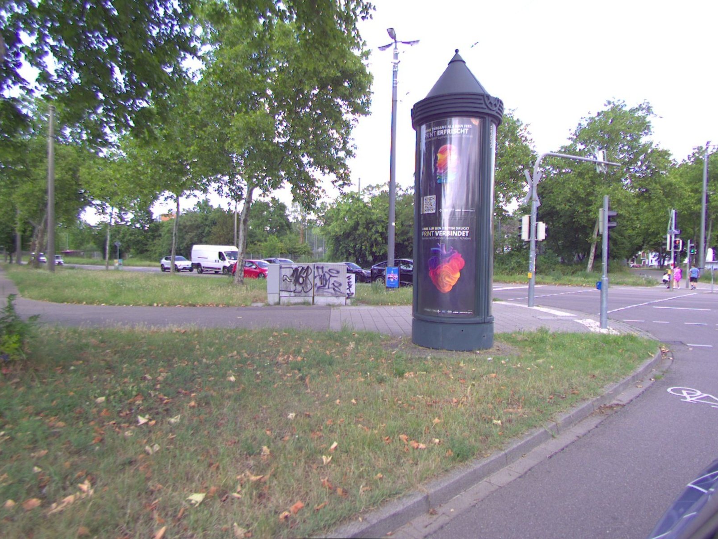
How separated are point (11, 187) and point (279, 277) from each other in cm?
3227

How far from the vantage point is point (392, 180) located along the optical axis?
1973 cm

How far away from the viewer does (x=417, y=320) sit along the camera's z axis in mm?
8352

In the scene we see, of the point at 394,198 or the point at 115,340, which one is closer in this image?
the point at 115,340

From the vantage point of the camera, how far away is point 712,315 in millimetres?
13441

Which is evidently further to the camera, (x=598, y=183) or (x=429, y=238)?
(x=598, y=183)

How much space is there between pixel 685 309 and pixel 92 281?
2549cm

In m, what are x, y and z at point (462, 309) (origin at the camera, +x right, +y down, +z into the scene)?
(1.81, 0.68, 7.90)

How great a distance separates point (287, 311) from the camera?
13.4 m

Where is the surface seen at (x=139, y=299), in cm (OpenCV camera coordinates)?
(-748, 99, 1496)

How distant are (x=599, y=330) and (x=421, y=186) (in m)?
5.47

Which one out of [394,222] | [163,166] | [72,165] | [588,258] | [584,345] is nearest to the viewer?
[584,345]

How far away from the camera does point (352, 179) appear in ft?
62.3

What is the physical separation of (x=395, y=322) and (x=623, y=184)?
34.1 metres

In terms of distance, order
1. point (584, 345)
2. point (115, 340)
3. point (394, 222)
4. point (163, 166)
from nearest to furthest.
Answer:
1. point (115, 340)
2. point (584, 345)
3. point (394, 222)
4. point (163, 166)

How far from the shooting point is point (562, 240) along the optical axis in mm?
48988

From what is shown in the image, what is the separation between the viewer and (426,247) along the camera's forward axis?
26.8 ft

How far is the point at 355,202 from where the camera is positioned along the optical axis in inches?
1940

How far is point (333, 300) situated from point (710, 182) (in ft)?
133

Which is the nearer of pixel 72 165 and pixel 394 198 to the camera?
pixel 394 198

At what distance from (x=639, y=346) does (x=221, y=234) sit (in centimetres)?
6875

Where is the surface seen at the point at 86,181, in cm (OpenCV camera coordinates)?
(-2171, -672, 3475)

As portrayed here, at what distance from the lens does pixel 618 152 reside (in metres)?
35.5
